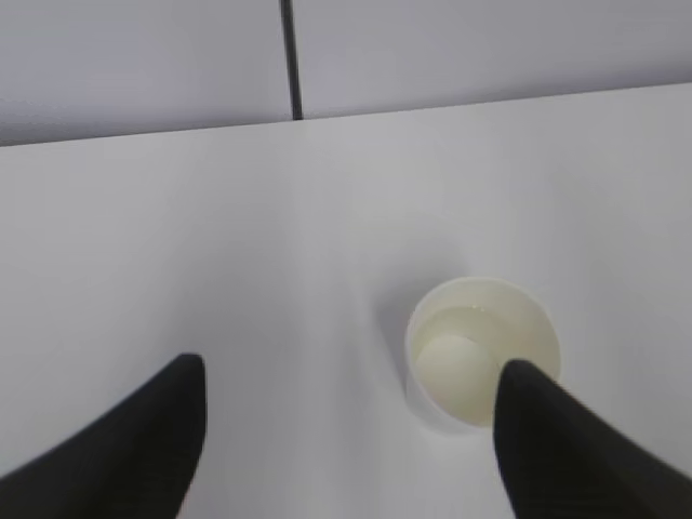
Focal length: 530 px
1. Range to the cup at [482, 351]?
318 mm
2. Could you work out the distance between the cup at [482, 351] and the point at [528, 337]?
48 mm
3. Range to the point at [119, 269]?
369 mm
